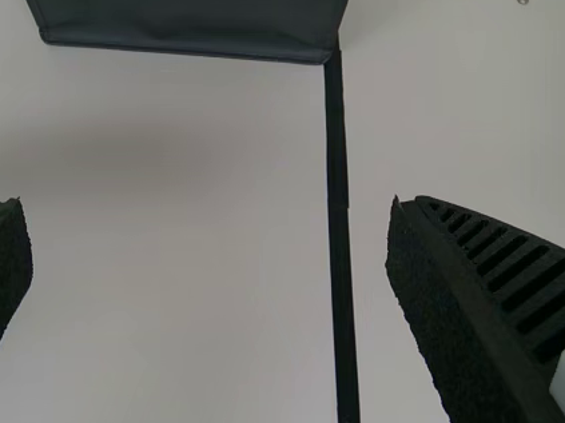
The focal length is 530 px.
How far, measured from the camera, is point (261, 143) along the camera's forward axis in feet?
1.614

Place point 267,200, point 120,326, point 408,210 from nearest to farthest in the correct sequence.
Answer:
1. point 408,210
2. point 120,326
3. point 267,200

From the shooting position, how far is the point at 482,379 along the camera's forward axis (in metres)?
0.077

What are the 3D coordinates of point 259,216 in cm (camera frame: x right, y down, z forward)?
(-2.1, 0.4, 46.4)

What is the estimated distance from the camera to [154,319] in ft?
1.377

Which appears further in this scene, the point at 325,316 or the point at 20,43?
the point at 20,43

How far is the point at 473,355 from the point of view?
0.080 m

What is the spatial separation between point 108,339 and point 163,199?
126 millimetres

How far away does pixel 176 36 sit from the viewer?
50.6 cm

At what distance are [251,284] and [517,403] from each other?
1.243 ft

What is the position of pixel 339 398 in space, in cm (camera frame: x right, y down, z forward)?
(4.4, 14.4, 41.7)

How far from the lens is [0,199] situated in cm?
44.0

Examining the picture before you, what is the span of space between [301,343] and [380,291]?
81 mm

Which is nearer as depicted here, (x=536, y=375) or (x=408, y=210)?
(x=536, y=375)

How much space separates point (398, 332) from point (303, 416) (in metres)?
0.103

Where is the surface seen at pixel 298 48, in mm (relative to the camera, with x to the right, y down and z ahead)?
(16, -163, 518)

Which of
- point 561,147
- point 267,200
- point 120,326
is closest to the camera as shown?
point 120,326

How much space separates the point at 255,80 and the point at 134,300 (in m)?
0.243

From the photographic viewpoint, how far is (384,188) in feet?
1.609

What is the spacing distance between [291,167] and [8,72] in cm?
29.1

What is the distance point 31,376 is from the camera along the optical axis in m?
0.392

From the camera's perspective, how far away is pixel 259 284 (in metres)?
0.442
